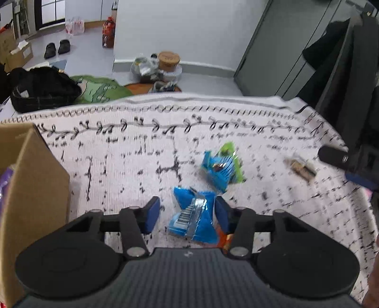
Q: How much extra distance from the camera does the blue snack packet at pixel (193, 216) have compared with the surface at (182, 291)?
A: Around 3.8 inches, I think.
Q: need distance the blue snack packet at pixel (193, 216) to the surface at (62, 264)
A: Looks like 4.2 inches.
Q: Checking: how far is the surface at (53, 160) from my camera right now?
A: The surface at (53, 160) sits about 4.3 inches away.
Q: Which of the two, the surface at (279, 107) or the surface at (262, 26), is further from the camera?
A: It would be the surface at (262, 26).
